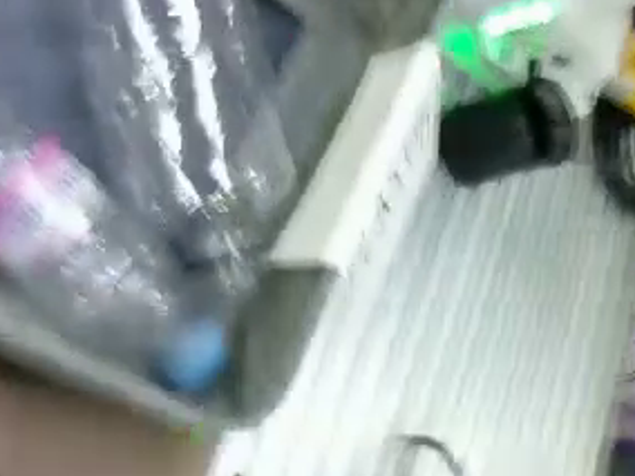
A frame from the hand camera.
[INFO] camera depth of point (130, 150): 39 centimeters
[INFO] point (5, 77) vs point (497, 18) farther: point (497, 18)
[INFO] point (112, 233) or point (446, 146) in front: point (112, 233)
[INFO] depth of point (271, 260): 38 centimeters
[INFO] depth to point (184, 249): 36 centimeters
